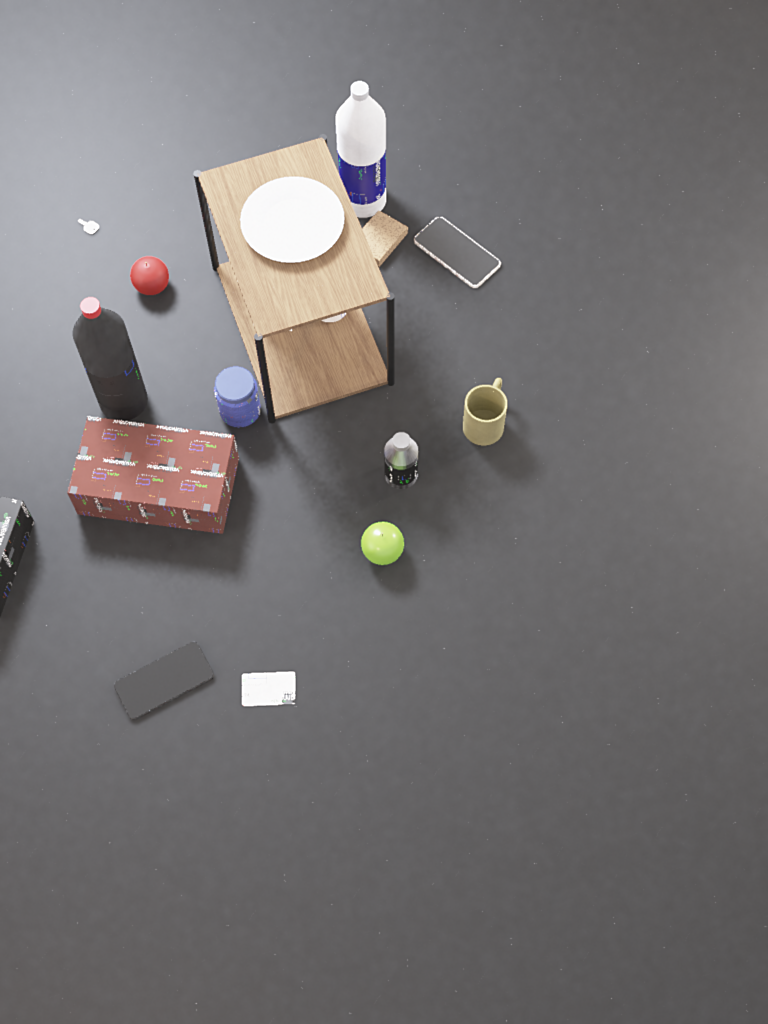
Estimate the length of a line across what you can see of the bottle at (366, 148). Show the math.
Real size ≈ 8.5 cm
Edges: (338, 150), (385, 148)
Apparent size = √((385 - 338)² + (150 - 148)²) = 47 px
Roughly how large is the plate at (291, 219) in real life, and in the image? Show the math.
Real size ≈ 17.0 cm
Edges: (241, 219), (343, 219)
Apparent size = 343 - 241 = 102 px
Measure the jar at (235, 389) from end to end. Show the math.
Real size ≈ 10.9 cm
Edges: (231, 367), (242, 426)
Apparent size = √((242 - 231)² + (426 - 367)²) = 60 px
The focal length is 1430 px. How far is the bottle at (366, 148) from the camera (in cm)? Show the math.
Distance from the camera = focal length · real size / apparent size = 1430 · 8.5 / 47 = 258.6 cm
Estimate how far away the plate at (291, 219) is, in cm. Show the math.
Distance from the camera = focal length · real size / apparent size = 1430 · 17.0 / 102 = 238.3 cm
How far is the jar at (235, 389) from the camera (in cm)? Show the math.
Distance from the camera = focal length · real size / apparent size = 1430 · 10.9 / 60 = 259.8 cm
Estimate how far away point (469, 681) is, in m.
2.354
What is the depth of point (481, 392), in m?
2.502
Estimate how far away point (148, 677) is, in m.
2.352
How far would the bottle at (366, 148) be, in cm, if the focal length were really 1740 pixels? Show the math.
Distance from the camera = focal length · real size / apparent size = 1740 · 8.5 / 47 = 314.7 cm
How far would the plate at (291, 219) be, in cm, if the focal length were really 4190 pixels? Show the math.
Distance from the camera = focal length · real size / apparent size = 4190 · 17.0 / 102 = 698.3 cm
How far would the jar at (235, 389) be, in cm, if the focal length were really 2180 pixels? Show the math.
Distance from the camera = focal length · real size / apparent size = 2180 · 10.9 / 60 = 396.0 cm
